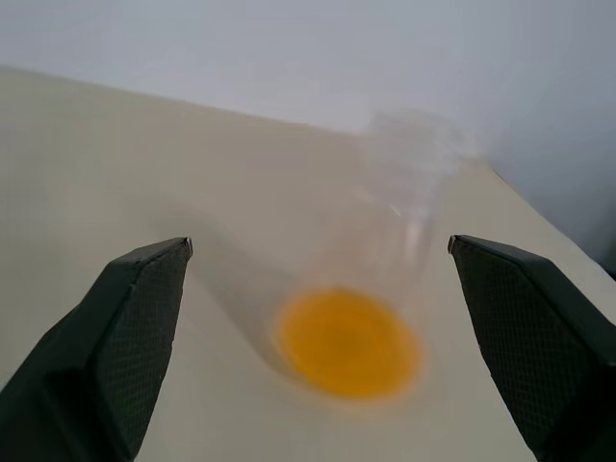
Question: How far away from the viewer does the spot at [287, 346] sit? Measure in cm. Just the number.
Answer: 26.0

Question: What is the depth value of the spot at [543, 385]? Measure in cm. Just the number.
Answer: 6.5

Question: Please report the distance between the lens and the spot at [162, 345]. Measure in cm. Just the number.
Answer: 8.0

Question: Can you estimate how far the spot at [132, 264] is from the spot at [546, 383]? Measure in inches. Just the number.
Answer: 3.1

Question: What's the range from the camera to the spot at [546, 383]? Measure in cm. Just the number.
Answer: 6.4

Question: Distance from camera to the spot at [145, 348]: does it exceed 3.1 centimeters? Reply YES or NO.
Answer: YES

